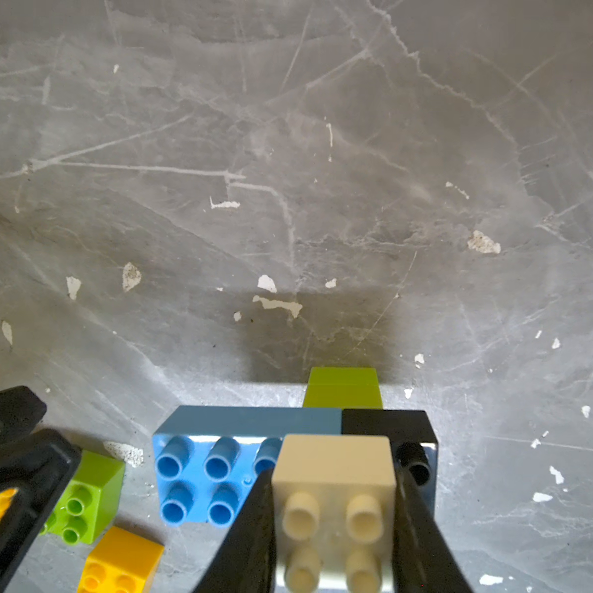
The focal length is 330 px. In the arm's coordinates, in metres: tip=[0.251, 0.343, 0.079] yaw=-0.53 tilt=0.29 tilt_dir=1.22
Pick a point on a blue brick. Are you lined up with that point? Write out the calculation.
Blue brick: pixel (214, 443)
Spot straight below the gripper: (332, 486)
Error right in the picture ≈ -0.040 m
Error up in the picture ≈ 0.002 m
Picture right, in the arm's axes = (cos(yaw), sin(yaw)) = (cos(-0.53), sin(-0.53)) = (0.863, -0.506)
Picture up, in the arm's axes = (-sin(yaw), cos(yaw)) = (0.506, 0.863)
Move = error right × picture right + error up × picture up = -0.040 × (0.863, -0.506) + 0.002 × (0.506, 0.863) = (-0.034, 0.022) m
Goal = tip + move = (0.251, 0.343) + (-0.034, 0.022) = (0.217, 0.365) m
Length of the move = √((-0.034)² + 0.022²) = 0.040 m
Lined up (within 0.02 m)? 0.040 ≥ 0.02, so no
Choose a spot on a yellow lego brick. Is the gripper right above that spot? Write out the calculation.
Yellow lego brick: pixel (121, 563)
Spot straight below the gripper: (332, 486)
Error right in the picture ≈ -0.114 m
Error up in the picture ≈ -0.091 m
Picture right, in the arm's axes = (cos(yaw), sin(yaw)) = (cos(-0.53), sin(-0.53)) = (0.863, -0.506)
Picture up, in the arm's axes = (-sin(yaw), cos(yaw)) = (0.506, 0.863)
Move = error right × picture right + error up × picture up = -0.114 × (0.863, -0.506) + (-0.091) × (0.506, 0.863) = (-0.144, -0.021) m
Goal = tip + move = (0.251, 0.343) + (-0.144, -0.021) = (0.107, 0.322) m
Length of the move = √((-0.144)² + (-0.021)²) = 0.146 m
Lined up (within 0.02 m)? 0.146 ≥ 0.02, so no
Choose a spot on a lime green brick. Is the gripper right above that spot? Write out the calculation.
Lime green brick: pixel (85, 509)
Spot straight below the gripper: (332, 486)
Error right in the picture ≈ -0.124 m
Error up in the picture ≈ -0.056 m
Picture right, in the arm's axes = (cos(yaw), sin(yaw)) = (cos(-0.53), sin(-0.53)) = (0.863, -0.506)
Picture up, in the arm's axes = (-sin(yaw), cos(yaw)) = (0.506, 0.863)
Move = error right × picture right + error up × picture up = -0.124 × (0.863, -0.506) + (-0.056) × (0.506, 0.863) = (-0.135, 0.014) m
Goal = tip + move = (0.251, 0.343) + (-0.135, 0.014) = (0.116, 0.357) m
Length of the move = √((-0.135)² + 0.014²) = 0.136 m
Lined up (within 0.02 m)? 0.136 ≥ 0.02, so no
